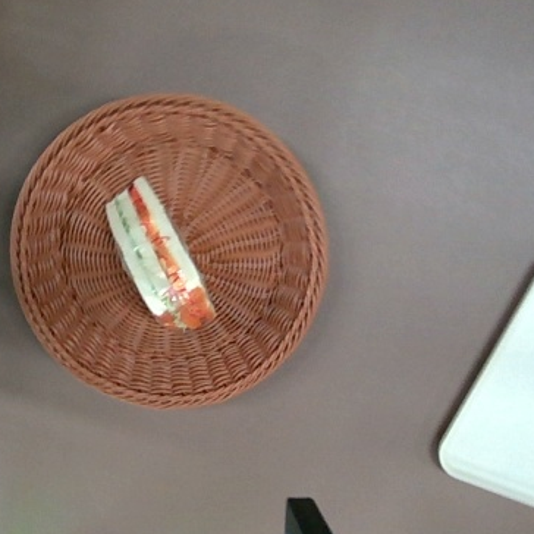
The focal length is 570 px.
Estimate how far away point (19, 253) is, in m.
0.529
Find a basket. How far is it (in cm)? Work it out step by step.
Pixel: (239, 200)
Endpoints: (11, 250), (326, 250)
Size in pixels = 326 − 11 = 315 px
Actual size ≈ 29.0 cm
Distance = focal length × actual size / size in pixels = 570 × 29.0 / 315 = 52.5 cm
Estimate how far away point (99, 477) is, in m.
0.664
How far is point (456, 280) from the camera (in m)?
0.565
